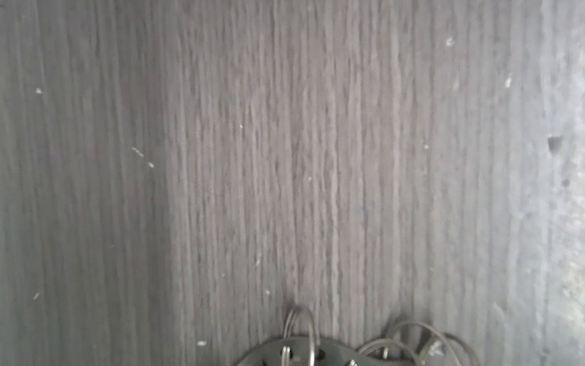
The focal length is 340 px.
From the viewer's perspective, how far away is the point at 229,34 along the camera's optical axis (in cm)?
9.9

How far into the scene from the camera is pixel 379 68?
0.308ft

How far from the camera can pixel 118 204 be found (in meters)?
0.11

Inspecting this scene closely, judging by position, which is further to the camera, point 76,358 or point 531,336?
point 76,358

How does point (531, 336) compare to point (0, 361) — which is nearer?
point (531, 336)

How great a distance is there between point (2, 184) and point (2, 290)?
3.7 centimetres

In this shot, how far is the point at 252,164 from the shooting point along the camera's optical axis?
0.331ft

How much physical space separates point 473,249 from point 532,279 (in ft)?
0.05

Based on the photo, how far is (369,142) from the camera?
0.313 ft

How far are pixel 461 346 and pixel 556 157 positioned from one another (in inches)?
2.08

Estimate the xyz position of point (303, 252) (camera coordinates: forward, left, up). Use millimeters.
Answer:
(100, -3, -19)

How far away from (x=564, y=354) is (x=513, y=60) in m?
0.07

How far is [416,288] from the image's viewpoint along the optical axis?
97mm

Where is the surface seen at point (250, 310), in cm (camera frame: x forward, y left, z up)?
(10.4, 1.3, -3.7)

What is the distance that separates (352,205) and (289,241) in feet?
0.07

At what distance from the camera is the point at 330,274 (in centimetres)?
10.0

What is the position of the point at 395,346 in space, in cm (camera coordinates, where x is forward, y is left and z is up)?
(9.8, -3.0, -4.4)

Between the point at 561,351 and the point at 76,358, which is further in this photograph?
the point at 76,358

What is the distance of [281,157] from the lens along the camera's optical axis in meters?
0.10

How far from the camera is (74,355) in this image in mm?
115

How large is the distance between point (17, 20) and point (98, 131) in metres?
0.04
